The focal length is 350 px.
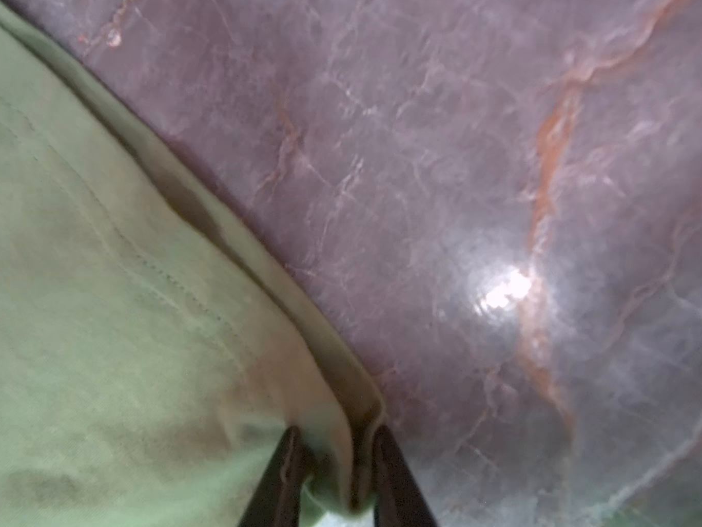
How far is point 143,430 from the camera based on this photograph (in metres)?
0.099

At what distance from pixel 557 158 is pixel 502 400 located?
0.061 m

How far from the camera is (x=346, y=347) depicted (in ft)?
0.321

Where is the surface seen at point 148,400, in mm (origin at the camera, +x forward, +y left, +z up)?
(99, 59, -37)

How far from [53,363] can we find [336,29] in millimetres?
120

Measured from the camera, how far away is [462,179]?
90mm

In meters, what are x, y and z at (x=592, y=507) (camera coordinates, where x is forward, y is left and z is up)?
(0.100, -0.065, -0.061)

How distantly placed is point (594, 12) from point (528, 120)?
26 mm

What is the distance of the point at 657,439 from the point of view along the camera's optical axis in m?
0.096

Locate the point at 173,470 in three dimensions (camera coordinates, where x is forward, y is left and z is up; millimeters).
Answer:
(99, 52, -56)

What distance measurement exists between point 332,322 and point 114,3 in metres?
0.103

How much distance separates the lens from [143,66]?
0.091 m

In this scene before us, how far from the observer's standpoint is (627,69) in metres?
0.083

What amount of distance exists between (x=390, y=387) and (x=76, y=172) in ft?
0.343

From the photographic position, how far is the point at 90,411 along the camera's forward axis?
10.0 centimetres

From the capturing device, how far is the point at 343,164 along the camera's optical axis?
0.300ft

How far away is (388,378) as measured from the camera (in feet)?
0.324

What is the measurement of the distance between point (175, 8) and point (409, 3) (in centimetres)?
6.3
